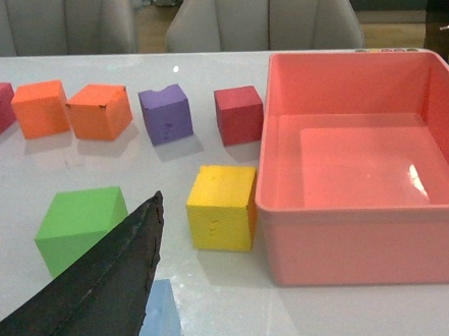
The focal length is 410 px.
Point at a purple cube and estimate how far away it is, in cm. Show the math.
Pixel: (166, 110)
Opposite edges: (161, 91), (173, 139)
Span in the image = sqrt((173 - 161)**2 + (139 - 91)**2) = 49 px
True span ~ 7.1 cm
Depth = focal length * true span / span in the image = 410 * 7.1 / 49 = 59.4 cm
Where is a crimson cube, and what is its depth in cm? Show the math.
Pixel: (238, 105)
Opposite edges: (236, 87), (244, 143)
Span in the image = sqrt((244 - 236)**2 + (143 - 87)**2) = 57 px
True span ~ 8.0 cm
Depth = focal length * true span / span in the image = 410 * 8.0 / 57 = 57.5 cm
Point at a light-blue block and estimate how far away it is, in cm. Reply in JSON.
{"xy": [160, 334], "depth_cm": 27.4}
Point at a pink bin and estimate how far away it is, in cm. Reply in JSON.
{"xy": [386, 169], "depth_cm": 52.2}
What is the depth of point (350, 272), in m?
0.360
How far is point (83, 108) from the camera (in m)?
0.560
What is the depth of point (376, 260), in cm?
35.0
